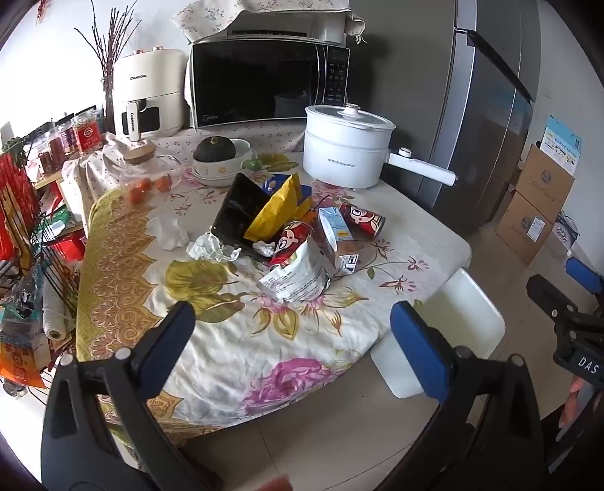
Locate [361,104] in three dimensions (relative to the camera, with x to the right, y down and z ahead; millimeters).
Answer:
(274, -525, 779)

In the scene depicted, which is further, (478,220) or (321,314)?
(478,220)

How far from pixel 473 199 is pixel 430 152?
0.377 metres

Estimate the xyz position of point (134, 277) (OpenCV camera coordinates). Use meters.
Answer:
(-0.262, 0.065, 0.317)

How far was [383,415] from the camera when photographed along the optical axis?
0.412 meters

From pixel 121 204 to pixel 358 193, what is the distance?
0.599 meters

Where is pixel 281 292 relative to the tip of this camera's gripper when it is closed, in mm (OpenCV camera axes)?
(-14, 38, 176)

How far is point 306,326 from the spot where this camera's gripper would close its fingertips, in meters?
0.179

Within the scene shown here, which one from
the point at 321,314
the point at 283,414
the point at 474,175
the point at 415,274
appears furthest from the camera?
the point at 474,175

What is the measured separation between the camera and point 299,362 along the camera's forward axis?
0.252 meters

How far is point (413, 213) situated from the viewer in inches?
19.92

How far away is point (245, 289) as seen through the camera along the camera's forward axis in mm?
327

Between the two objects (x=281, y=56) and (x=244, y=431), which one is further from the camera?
(x=281, y=56)

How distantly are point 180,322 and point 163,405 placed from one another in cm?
21.1

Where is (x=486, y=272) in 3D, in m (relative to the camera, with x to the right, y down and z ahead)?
(0.871, 0.153, 0.763)

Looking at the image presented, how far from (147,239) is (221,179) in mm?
217

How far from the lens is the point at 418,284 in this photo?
33.9cm

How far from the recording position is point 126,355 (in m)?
0.061

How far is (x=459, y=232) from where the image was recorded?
0.845 meters

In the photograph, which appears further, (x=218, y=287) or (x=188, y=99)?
(x=188, y=99)

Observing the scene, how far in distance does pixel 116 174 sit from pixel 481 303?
3.314 ft

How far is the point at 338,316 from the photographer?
29.6 centimetres

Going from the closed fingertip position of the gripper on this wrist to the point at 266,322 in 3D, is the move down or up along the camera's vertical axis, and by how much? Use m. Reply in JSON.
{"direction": "down", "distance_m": 0.077}

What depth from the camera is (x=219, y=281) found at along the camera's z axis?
0.334 meters

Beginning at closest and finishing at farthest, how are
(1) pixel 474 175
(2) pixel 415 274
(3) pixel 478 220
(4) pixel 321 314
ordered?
(4) pixel 321 314 < (2) pixel 415 274 < (1) pixel 474 175 < (3) pixel 478 220

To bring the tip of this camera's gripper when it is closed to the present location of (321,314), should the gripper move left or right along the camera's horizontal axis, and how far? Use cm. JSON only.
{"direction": "right", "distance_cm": 4.1}

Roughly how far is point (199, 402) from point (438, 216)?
2.586 feet
